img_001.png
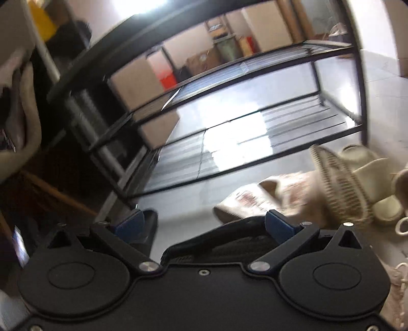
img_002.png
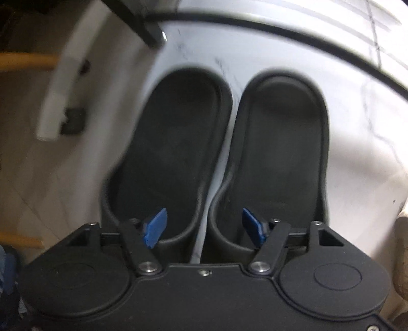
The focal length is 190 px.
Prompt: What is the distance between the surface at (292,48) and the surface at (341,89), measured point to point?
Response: 0.086 m

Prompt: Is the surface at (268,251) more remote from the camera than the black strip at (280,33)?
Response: no

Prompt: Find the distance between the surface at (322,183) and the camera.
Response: 0.167 m

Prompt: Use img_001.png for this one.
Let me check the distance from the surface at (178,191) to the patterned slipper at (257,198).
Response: 0.310 m

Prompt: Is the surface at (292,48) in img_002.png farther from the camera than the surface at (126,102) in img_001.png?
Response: no

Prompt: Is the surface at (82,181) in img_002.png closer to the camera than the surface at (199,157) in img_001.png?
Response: yes

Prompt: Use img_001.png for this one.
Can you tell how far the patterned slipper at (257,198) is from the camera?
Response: 0.329 m

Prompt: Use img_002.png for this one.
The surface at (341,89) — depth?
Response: 0.192 m

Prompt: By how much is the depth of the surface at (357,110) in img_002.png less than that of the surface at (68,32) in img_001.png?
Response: 0.260 m

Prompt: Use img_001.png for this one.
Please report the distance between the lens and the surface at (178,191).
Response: 0.583 m

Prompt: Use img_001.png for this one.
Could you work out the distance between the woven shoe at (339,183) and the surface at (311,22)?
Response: 2.575 m

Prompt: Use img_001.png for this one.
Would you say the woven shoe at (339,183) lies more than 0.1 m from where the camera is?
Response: yes

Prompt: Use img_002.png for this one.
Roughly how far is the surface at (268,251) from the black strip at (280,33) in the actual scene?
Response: 0.182 m

